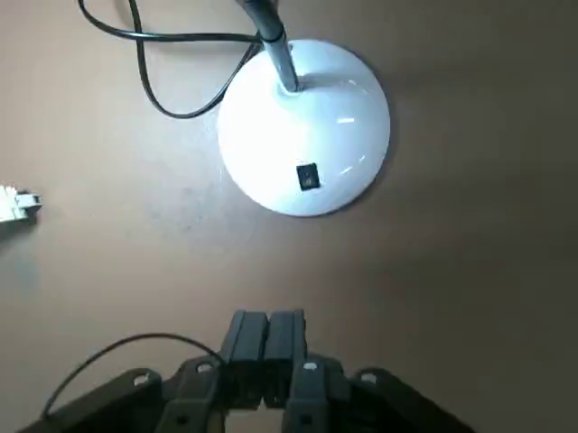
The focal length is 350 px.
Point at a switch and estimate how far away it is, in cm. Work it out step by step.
Location: (308, 177)
Opposite edges: (305, 164), (310, 188)
Apparent size = √((310 - 305)² + (188 - 164)²) = 25 px
Real size ≈ 2.0 cm
Depth = focal length · real size / apparent size = 350 · 2.0 / 25 = 28.0 cm
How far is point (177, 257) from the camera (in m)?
0.32
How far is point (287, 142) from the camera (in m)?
0.28
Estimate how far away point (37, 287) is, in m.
0.34
